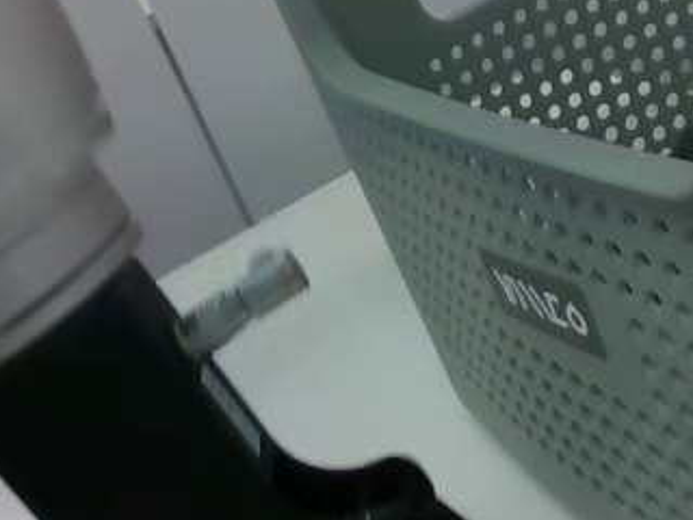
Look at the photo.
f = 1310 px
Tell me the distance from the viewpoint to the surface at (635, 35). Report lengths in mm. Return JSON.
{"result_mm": 515}
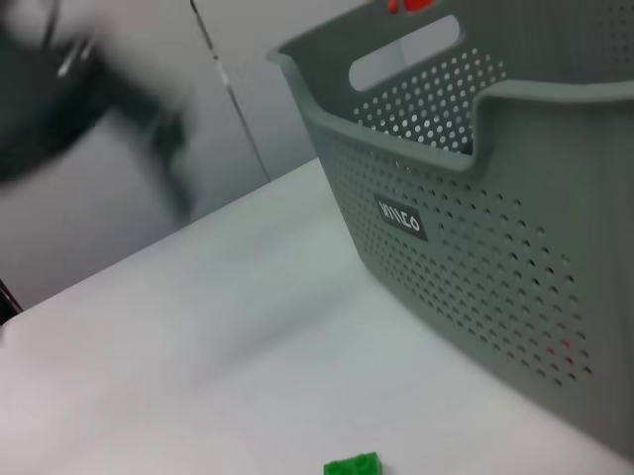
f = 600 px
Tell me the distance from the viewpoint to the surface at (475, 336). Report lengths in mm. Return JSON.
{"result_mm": 346}
